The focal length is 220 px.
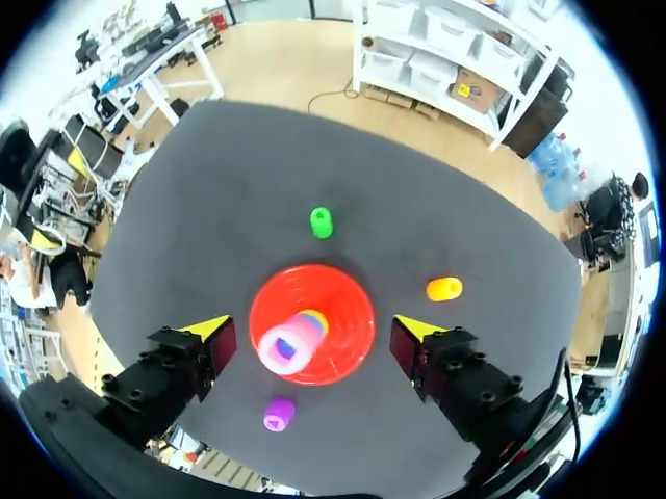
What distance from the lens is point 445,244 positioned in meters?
0.30

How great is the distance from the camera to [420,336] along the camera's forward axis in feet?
0.26

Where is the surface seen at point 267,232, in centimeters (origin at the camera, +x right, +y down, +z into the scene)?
(-8.0, -1.5, 33.2)

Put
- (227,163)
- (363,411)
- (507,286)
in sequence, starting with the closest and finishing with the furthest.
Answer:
(363,411) < (507,286) < (227,163)

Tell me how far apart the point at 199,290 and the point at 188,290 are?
0.02 meters

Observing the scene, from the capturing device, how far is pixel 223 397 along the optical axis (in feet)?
0.88

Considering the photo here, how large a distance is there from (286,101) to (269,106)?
1.23 m

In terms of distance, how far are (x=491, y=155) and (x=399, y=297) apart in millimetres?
1482

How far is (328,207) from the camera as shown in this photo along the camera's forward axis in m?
0.34

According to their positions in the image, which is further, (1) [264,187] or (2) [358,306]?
(1) [264,187]

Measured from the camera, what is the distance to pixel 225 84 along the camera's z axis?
155.3 cm

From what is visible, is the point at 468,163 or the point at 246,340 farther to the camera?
the point at 468,163

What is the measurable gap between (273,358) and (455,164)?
1390 mm

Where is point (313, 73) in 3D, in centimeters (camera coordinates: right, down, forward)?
(-5.3, -142.6, 145.1)

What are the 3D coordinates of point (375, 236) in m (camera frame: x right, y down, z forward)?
(0.081, -0.009, 0.318)

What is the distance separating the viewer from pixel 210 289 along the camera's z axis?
0.32 metres

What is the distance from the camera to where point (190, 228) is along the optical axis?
0.35m

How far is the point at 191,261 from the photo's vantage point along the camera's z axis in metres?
0.33

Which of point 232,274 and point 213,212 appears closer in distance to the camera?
point 232,274

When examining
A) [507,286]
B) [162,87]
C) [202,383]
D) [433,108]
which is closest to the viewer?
[202,383]

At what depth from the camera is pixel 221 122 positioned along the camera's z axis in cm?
40.9

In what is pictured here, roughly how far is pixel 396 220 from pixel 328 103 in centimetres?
138.1

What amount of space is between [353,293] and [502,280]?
271 mm
